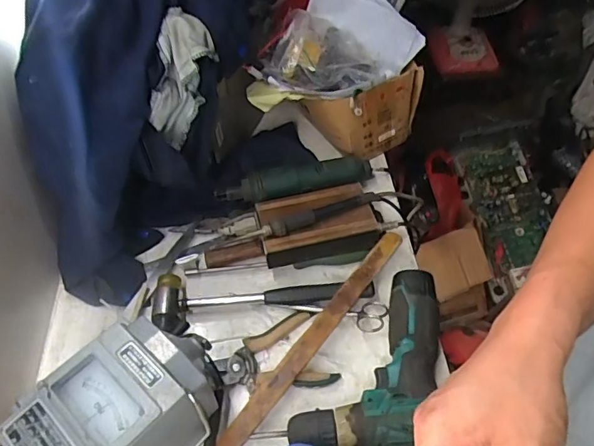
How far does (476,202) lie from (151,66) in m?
0.893

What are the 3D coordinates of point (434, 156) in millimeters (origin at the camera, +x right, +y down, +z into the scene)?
(340, -165, 1215)

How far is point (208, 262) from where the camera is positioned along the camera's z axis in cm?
64.1

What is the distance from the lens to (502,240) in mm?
1149

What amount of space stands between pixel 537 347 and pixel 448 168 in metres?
0.982

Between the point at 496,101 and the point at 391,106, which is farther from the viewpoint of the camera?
the point at 496,101

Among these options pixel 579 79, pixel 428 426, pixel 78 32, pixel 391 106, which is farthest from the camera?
pixel 579 79

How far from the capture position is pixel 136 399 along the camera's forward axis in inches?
16.42

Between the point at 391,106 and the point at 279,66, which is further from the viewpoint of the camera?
the point at 391,106

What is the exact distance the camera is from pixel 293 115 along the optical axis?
79.8 centimetres

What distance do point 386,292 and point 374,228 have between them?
3.26 inches

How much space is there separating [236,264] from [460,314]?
0.724 meters

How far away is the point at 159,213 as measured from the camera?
682 millimetres

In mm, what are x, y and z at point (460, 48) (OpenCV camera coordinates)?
(612, -652, 1837)

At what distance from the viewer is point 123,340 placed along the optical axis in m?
0.450

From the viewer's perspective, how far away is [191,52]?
0.527 meters

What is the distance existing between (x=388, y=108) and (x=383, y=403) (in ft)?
1.347

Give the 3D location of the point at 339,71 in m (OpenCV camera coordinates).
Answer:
(0.056, -0.200, 0.649)

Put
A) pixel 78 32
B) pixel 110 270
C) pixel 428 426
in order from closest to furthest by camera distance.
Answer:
pixel 428 426
pixel 78 32
pixel 110 270

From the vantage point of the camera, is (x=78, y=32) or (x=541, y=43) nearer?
(x=78, y=32)

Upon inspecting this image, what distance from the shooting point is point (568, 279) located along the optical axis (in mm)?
298

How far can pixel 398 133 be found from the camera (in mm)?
746

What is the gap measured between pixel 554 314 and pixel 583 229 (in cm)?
7.7
